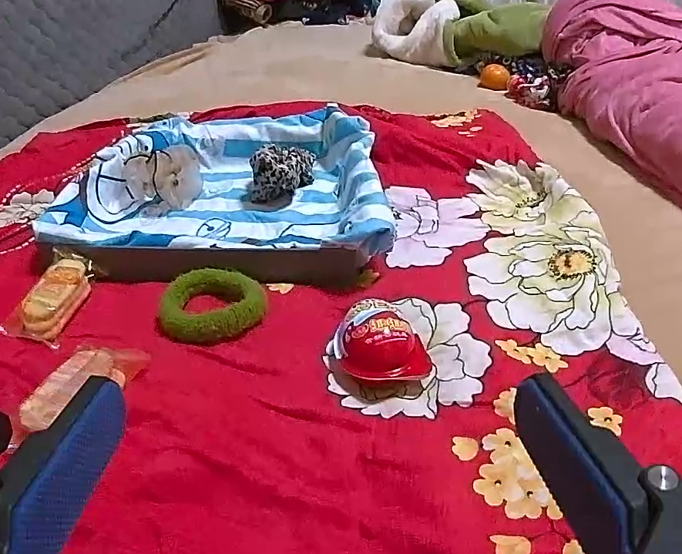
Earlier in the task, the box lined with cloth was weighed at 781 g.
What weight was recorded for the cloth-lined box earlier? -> The cloth-lined box was recorded at 781 g.
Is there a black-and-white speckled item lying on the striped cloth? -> Yes, there is.
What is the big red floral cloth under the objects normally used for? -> Covering a bed.
Depth estimate for the spot at pixel column 129, row 199, please. Round it. Use a full sentence. -> The depth at the spot at pixel column 129, row 199 is 50 cm.
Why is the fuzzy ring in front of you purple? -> The fuzzy ring isn't purple; it's green.
